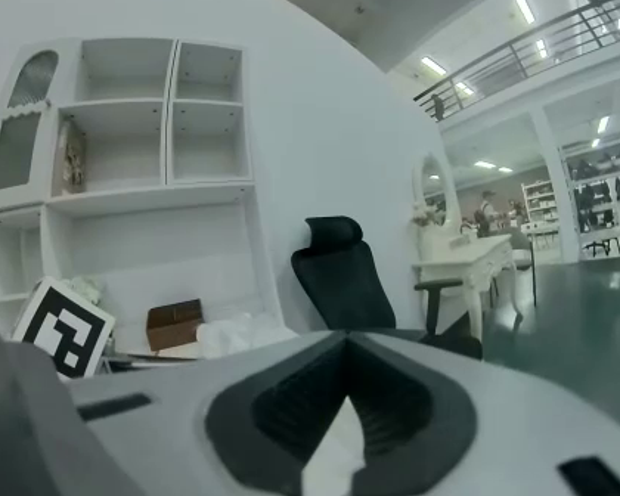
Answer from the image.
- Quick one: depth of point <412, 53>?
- ~126.8 inches
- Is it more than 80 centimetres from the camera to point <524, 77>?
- Yes
